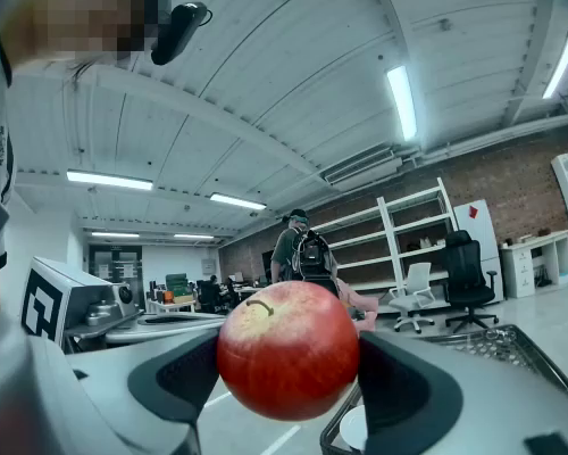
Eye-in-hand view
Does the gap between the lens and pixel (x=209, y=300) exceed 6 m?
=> No
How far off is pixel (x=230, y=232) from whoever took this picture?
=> I'd say 5.06 m.
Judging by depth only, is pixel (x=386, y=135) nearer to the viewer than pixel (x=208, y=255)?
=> Yes
